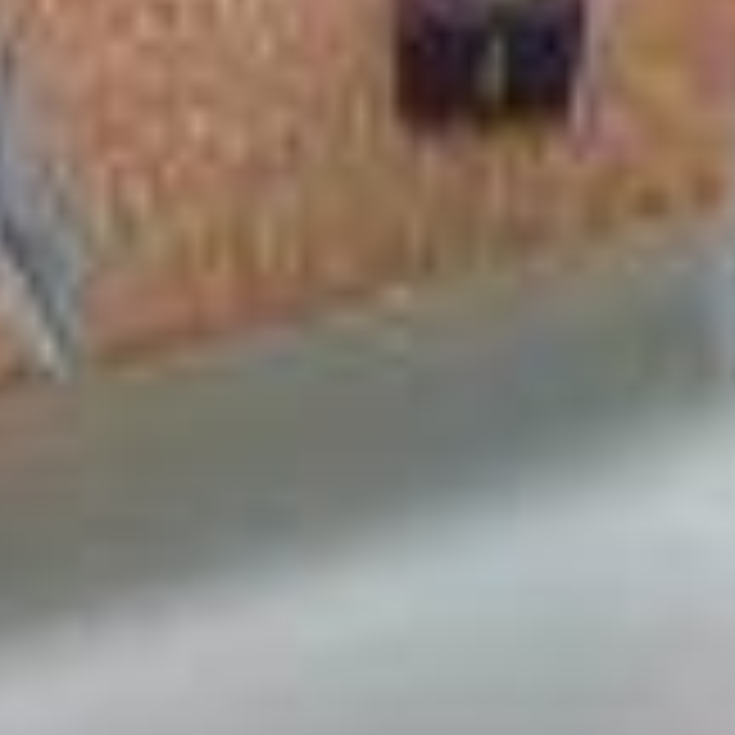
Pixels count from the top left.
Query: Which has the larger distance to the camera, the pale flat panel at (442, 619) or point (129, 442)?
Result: The pale flat panel at (442, 619).
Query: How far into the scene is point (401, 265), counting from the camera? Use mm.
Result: Around 265 millimetres.
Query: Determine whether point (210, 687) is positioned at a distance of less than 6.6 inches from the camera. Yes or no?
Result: No.
